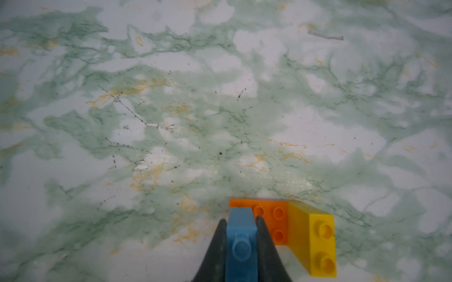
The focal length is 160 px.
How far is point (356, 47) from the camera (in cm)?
18.0
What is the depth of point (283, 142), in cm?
15.4
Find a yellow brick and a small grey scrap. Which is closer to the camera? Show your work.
Yellow brick: at (315, 234), depth ≈ 9.5 cm
Small grey scrap: at (325, 36), depth ≈ 18.0 cm
Comparison: 9.5 < 18.0
Closer to the camera: yellow brick
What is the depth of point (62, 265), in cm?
12.4
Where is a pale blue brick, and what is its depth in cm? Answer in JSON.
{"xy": [240, 234], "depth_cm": 7.7}
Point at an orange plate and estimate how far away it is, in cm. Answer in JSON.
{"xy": [272, 219], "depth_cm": 12.9}
